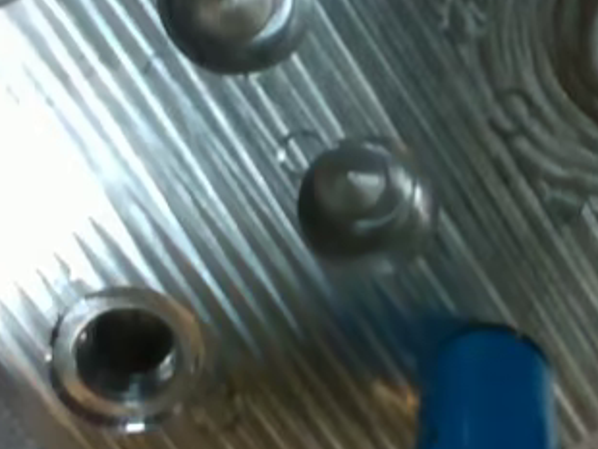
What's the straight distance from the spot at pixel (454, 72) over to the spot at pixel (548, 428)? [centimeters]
Roughly 4.8 cm.
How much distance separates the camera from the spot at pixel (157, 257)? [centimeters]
Roughly 15.1 cm.
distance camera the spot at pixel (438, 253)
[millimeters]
Roughly 154 mm from the viewpoint.
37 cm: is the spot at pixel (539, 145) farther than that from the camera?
No.
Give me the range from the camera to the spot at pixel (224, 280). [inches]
6.0 in or so.
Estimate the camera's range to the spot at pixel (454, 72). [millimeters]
The depth is 149 mm.
